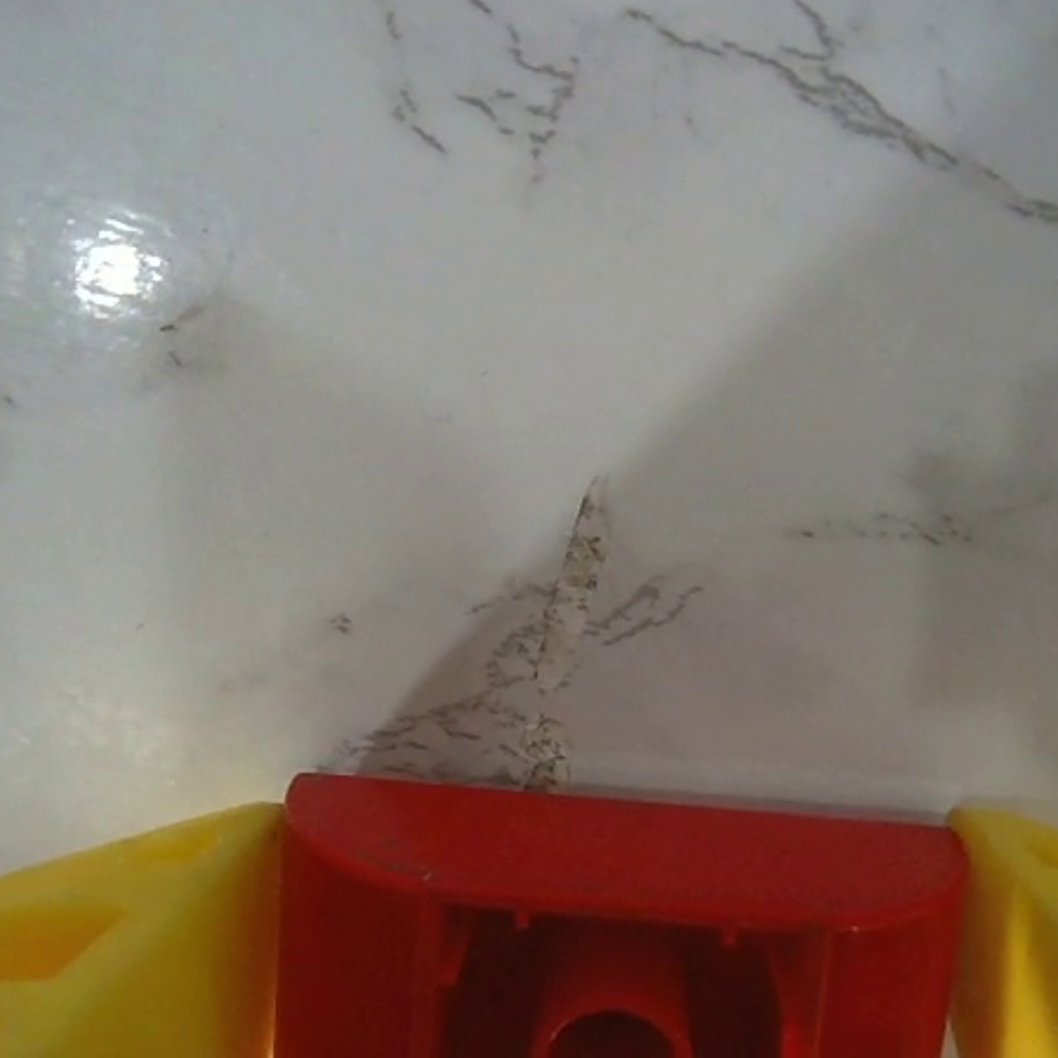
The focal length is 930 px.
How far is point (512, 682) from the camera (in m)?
0.093
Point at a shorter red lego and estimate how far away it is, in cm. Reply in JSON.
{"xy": [463, 922], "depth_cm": 7.6}
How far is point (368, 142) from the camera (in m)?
0.088
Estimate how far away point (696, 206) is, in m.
0.089
